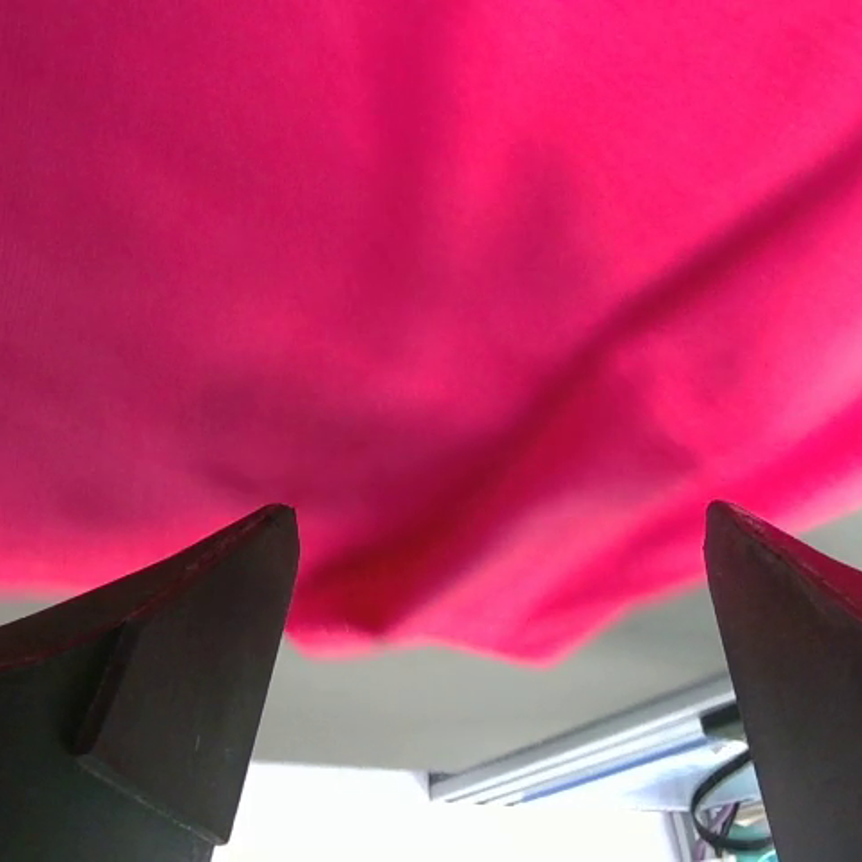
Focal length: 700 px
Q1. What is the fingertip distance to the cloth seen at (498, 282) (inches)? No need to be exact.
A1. 2 inches.

